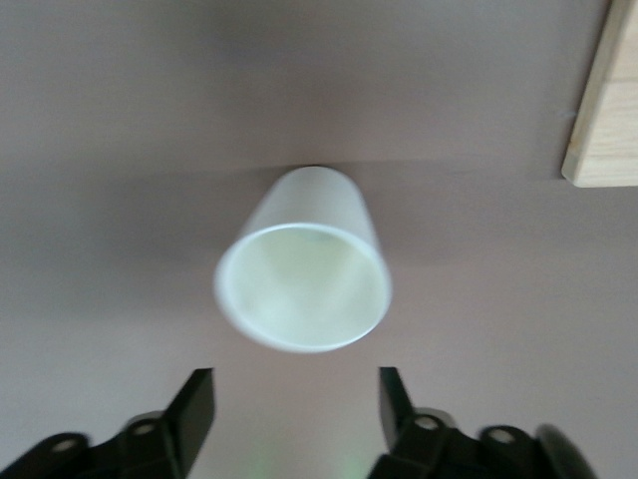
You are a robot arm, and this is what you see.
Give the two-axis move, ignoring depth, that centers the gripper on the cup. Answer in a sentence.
Aiming the tool tip at the cup without moving forward requires 5 millimetres to the left and 29 millimetres up.
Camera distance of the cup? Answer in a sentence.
The cup is at a depth of 205 millimetres.
